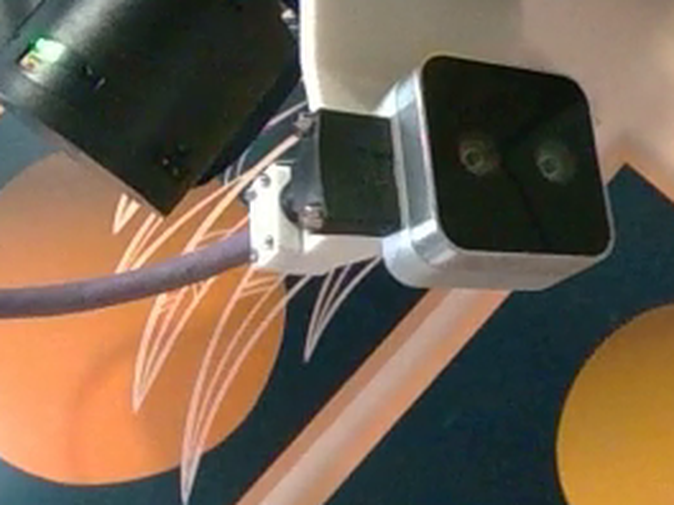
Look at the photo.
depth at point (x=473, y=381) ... 66.4 cm
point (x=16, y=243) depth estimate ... 73.3 cm
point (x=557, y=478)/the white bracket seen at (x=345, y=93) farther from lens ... point (x=557, y=478)
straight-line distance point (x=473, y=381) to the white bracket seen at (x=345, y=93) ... 48.9 cm
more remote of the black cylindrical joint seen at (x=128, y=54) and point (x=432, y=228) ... the black cylindrical joint seen at (x=128, y=54)
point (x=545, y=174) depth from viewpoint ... 19.5 cm
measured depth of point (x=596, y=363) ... 65.3 cm
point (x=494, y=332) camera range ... 66.9 cm
